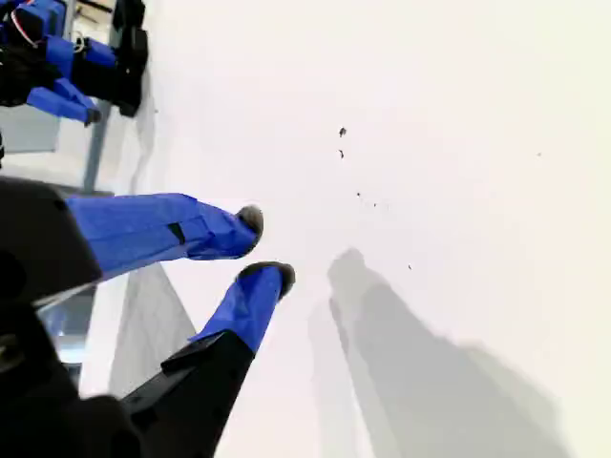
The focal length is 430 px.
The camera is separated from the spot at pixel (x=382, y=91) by 15 cm.
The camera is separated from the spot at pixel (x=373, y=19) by 16 cm.
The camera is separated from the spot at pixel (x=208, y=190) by 30 cm.
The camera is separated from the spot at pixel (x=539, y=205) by 10 cm.
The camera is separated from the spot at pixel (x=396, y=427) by 13 cm.
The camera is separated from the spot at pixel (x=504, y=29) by 11 cm.
